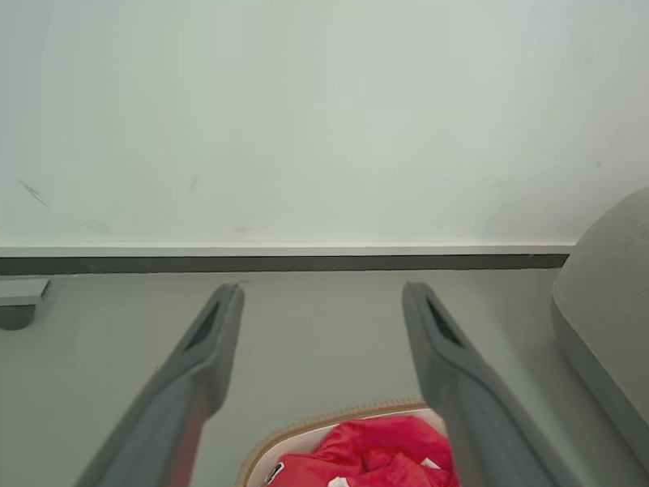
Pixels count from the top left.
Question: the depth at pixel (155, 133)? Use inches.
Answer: Pixel (155, 133) sits 24.6in from the camera.

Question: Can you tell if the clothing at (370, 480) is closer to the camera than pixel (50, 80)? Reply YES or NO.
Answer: YES.

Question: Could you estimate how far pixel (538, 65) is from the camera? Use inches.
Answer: Measured from the camera, pixel (538, 65) is 25.3in away.

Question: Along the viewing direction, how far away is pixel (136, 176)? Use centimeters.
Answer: Pixel (136, 176) lies at roughly 65.9cm from the camera.

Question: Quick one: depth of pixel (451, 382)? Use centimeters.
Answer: Measured from the camera, pixel (451, 382) is 7.8cm away.

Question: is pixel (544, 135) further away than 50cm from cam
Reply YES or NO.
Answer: YES.

